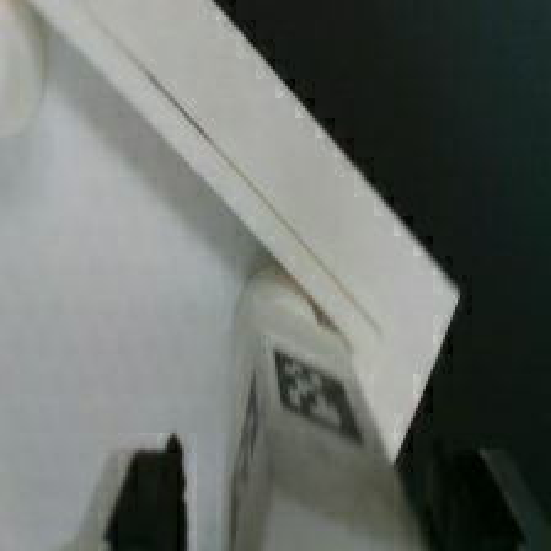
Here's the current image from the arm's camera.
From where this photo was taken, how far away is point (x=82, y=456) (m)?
About 0.157 meters.

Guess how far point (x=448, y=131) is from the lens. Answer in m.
About 0.156 meters.

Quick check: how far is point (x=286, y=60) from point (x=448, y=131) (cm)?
6.7 centimeters

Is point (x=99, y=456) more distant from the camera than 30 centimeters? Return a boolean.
false

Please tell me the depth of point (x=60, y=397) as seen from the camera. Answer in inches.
Approximately 6.0 inches.

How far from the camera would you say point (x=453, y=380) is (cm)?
The camera is 17.1 centimeters from point (x=453, y=380).

